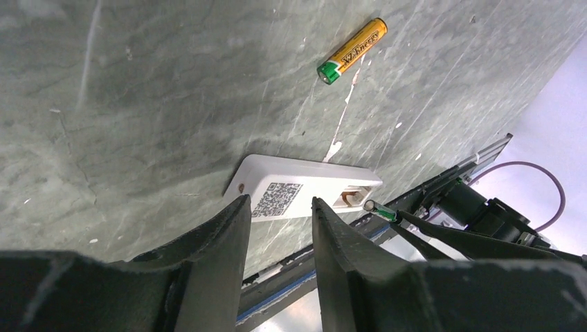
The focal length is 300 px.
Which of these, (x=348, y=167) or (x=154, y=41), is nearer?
(x=154, y=41)

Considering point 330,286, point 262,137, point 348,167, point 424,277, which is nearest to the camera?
point 424,277

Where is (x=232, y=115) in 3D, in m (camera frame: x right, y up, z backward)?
(-0.028, 0.025, -0.141)

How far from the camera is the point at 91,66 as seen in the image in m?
0.093

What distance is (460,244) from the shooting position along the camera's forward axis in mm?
206

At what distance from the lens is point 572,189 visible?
0.621 m

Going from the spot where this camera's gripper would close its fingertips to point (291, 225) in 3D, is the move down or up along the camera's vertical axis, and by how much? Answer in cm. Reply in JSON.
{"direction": "down", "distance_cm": 3.2}

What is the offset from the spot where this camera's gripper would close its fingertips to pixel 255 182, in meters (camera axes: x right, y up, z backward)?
(-0.013, 0.010, -0.004)

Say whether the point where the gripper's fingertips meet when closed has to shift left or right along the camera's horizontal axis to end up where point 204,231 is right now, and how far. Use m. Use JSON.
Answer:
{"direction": "left", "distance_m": 0.023}

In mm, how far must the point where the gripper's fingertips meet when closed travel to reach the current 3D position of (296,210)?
46

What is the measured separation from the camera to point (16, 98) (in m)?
0.087

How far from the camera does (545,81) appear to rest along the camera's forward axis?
55.2cm

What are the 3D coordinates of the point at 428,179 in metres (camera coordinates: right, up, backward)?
(0.204, -0.018, -0.449)

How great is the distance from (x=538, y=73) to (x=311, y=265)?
1.550ft

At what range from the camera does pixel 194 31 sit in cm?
10.6

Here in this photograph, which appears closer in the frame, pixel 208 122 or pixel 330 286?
pixel 330 286

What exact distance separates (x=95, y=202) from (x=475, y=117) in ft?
1.434

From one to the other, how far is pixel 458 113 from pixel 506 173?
49.8 cm

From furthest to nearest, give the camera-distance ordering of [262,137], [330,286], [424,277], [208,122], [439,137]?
[439,137] > [262,137] > [208,122] > [330,286] > [424,277]

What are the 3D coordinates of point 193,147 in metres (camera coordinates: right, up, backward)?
(-0.046, 0.009, -0.138)

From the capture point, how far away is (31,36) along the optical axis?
0.265 ft

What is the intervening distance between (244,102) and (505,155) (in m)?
0.776

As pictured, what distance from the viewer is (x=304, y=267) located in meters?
0.339

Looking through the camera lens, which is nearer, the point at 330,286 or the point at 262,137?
the point at 330,286

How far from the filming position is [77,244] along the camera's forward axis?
0.132 meters

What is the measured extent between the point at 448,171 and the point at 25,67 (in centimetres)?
53.5
